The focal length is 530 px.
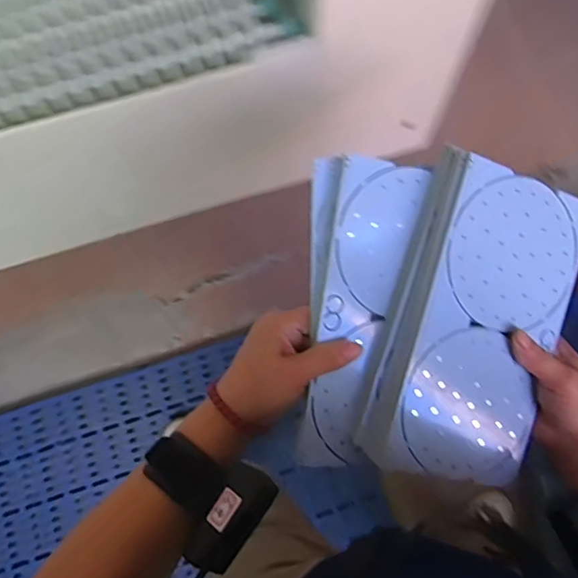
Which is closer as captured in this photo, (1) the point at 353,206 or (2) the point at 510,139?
(1) the point at 353,206

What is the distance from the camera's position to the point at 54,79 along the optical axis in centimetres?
55.3

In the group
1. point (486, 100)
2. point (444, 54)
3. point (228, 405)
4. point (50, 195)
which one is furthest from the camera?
point (486, 100)

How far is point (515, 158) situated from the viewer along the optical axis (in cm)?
158.4

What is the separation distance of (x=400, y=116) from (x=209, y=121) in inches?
13.34

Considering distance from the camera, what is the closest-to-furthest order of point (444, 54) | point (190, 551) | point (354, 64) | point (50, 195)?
point (190, 551)
point (444, 54)
point (354, 64)
point (50, 195)

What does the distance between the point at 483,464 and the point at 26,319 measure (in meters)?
1.280

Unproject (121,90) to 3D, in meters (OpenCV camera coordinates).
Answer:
(-0.178, -0.210, 0.563)

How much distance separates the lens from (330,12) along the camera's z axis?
2.324 feet

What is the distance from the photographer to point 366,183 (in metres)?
0.407

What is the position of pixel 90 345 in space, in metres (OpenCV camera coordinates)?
(-0.515, 0.147, 1.393)

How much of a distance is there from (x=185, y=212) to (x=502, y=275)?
0.714 meters

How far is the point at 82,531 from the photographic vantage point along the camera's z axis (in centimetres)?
36.9

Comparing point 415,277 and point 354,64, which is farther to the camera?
point 354,64

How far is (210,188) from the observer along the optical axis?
0.997 metres

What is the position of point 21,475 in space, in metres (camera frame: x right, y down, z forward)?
(-0.631, 0.441, 1.281)

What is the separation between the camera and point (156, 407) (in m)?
1.322

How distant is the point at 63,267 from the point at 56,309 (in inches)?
4.42

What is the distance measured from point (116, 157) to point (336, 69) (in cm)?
42.7

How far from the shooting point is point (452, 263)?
400mm

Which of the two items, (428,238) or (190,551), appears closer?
(190,551)

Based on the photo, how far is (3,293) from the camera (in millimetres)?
1396

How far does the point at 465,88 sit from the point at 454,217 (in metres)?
1.311
